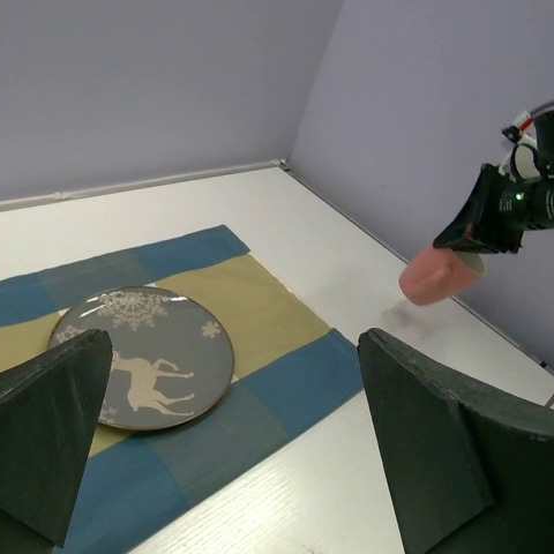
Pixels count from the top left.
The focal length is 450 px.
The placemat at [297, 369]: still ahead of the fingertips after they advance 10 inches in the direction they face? No
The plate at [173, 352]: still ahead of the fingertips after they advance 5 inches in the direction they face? Yes
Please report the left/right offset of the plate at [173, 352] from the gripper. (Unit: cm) Best guess: 8.9 centimeters left.
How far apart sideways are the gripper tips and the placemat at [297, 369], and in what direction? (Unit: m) About 0.064 meters right.
